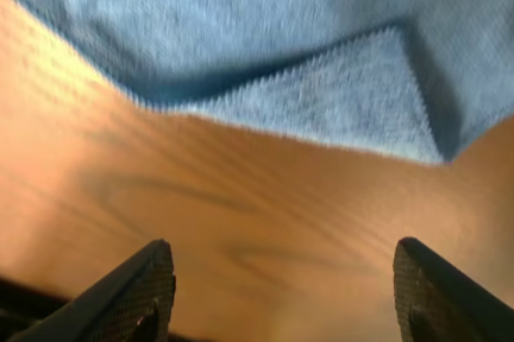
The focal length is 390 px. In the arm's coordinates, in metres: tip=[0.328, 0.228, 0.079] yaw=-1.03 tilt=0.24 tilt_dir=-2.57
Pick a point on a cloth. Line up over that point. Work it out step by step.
Cloth: pixel (351, 31)
Where the gripper would land: (277, 89)
Error right in the picture ≈ 0.029 m
Error up in the picture ≈ 0.021 m
Picture right, in the arm's axes = (cos(yaw), sin(yaw)) = (cos(-1.03), sin(-1.03)) = (0.515, -0.857)
Picture up, in the arm's axes = (-sin(yaw), cos(yaw)) = (0.857, 0.515)
Move = error right × picture right + error up × picture up = 0.029 × (0.515, -0.857) + 0.021 × (0.857, 0.515) = (0.033, -0.014) m
Goal = tip + move = (0.328, 0.228) + (0.033, -0.014) = (0.361, 0.214) m
Distance to move = √(0.033² + (-0.014)²) = 0.036 m
Lined up to begin with (within 0.02 m)? 0.036 ≥ 0.02, so no
